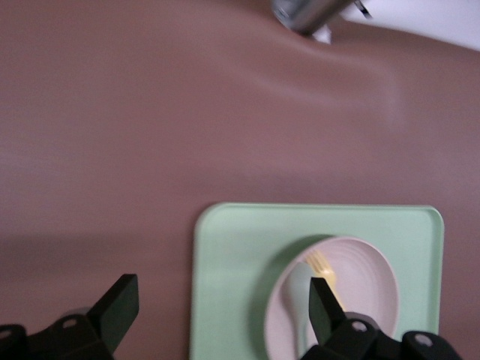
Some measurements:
Operator: How far should the hand move laterally to line up with the fork located at (316,259)? Answer in millimetres. Reply in plain English.
Robot: Best guess: 99 millimetres right.
Operator: How far should the hand move laterally to line up with the plate located at (367,286)? Answer in millimetres. Reply in plain English.
Robot: Best guess: 176 millimetres right.
Operator: How far should the hand move laterally to line up with the green tray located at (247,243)? Answer in millimetres. Reply in plain English.
Robot: Best guess: 16 millimetres right.
Operator: would 110 millimetres of forward travel leave the gripper short of the plate located at (367,286)
(yes/no)
Robot: Yes
Operator: Along the gripper's pointing direction, how far is the fingertip plane from the fork located at (316,259)? Answer in millimetres. Reply in plain English.
Robot: About 181 millimetres.
